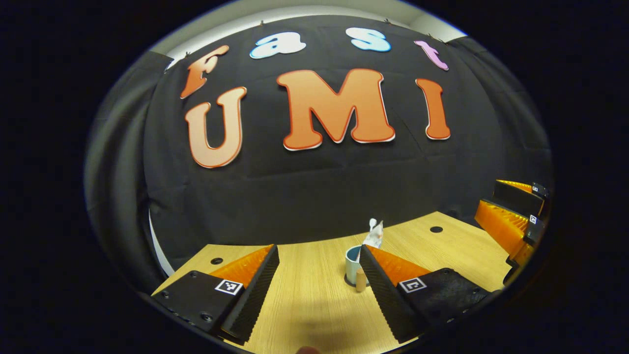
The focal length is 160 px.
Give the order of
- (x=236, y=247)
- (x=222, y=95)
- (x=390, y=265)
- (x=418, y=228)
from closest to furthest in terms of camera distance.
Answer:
1. (x=390, y=265)
2. (x=222, y=95)
3. (x=418, y=228)
4. (x=236, y=247)

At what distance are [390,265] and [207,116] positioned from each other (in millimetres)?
532

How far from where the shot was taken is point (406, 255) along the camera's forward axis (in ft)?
0.958

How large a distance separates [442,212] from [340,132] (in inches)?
19.84

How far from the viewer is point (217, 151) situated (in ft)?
1.211

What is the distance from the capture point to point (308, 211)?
16.40 inches

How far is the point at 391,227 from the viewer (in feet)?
1.429

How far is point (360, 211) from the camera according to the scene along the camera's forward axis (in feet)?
1.384

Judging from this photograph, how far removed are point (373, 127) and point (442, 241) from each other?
15.57 inches

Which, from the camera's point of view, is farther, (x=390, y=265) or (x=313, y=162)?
(x=313, y=162)

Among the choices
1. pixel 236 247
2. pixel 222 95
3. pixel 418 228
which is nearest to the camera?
pixel 222 95

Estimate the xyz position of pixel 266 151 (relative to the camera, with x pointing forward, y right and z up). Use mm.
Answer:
(372, -121, 85)

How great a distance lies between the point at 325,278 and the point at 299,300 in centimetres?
8.7

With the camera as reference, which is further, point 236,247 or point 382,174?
point 236,247

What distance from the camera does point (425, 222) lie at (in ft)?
1.317

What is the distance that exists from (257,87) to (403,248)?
60.8 centimetres

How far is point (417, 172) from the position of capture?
0.396 metres

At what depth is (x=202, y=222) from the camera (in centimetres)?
42.6

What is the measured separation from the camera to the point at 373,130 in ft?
1.195

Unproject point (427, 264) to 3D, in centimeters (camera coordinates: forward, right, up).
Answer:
(23.3, 25.0, -20.8)

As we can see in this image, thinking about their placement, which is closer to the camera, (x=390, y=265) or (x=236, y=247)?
(x=390, y=265)

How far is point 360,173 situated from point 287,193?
0.198 meters

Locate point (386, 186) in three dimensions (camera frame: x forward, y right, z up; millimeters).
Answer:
(402, 197, -14)
